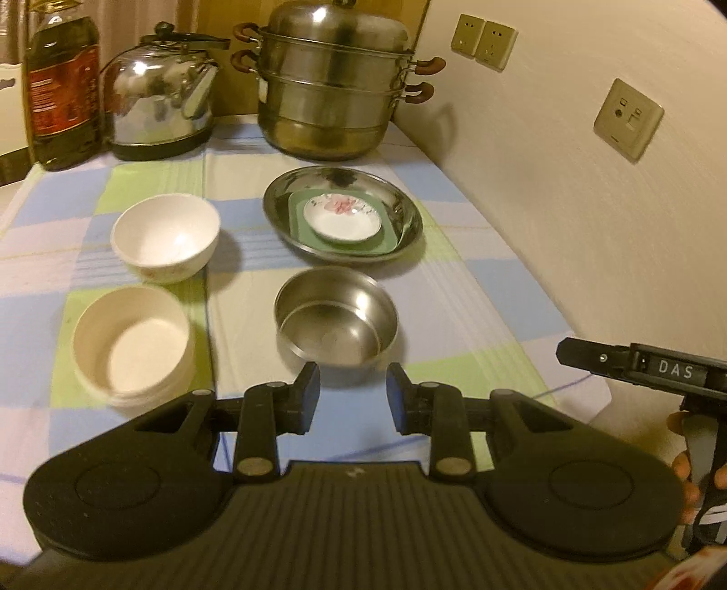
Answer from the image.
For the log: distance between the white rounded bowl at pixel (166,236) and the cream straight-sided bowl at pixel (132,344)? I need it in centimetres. 14
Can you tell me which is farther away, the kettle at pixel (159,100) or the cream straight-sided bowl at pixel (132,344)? kettle
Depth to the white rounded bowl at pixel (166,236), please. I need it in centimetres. 36
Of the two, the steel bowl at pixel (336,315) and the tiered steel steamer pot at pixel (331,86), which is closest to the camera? steel bowl
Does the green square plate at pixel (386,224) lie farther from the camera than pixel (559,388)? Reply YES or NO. YES
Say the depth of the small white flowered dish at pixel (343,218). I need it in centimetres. 47
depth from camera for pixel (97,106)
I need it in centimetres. 43
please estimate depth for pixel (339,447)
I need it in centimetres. 27
